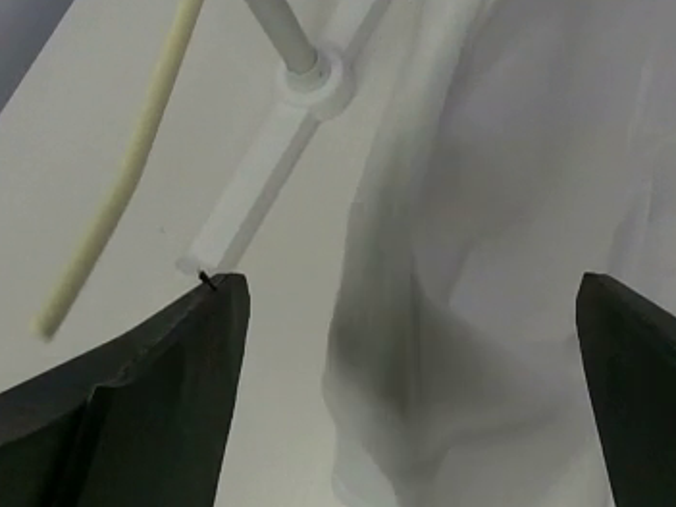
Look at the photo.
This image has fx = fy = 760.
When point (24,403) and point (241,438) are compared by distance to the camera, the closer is point (24,403).
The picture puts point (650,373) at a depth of 4 in.
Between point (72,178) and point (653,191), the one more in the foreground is point (653,191).
